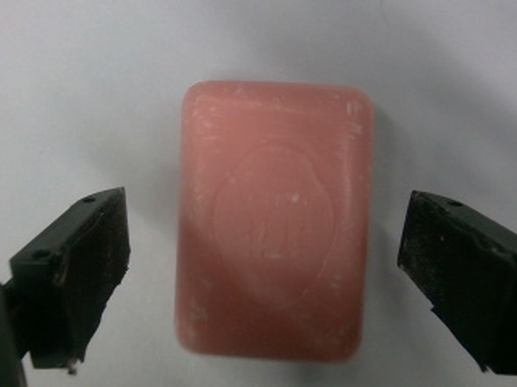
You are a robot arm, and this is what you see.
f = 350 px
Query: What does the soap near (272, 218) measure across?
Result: roughly 5.0 centimeters
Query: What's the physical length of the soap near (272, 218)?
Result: roughly 7.4 centimeters
